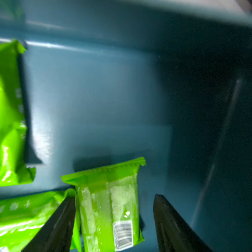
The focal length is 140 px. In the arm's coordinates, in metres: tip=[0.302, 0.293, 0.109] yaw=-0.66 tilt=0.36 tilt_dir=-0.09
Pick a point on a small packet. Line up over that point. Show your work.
Small packet: pixel (110, 207)
Where the gripper would land: (112, 200)
Error right in the image ≈ -0.001 m
Error up in the image ≈ -0.005 m
Image right, in the arm's axes = (cos(yaw), sin(yaw)) = (cos(-0.66), sin(-0.66)) = (0.790, -0.613)
Image up, in the arm's axes = (-sin(yaw), cos(yaw)) = (0.613, 0.790)
Move = error right * image right + error up * image up = -0.001 * (0.790, -0.613) + (-0.005) * (0.613, 0.790) = (-0.004, -0.003) m
Target = tip + move = (0.302, 0.293) + (-0.004, -0.003) = (0.298, 0.290) m
Distance to move = sqrt((-0.004)^2 + (-0.003)^2) = 0.005 m
Already lined up (within 0.02 m)? 0.005 < 0.02, so yes
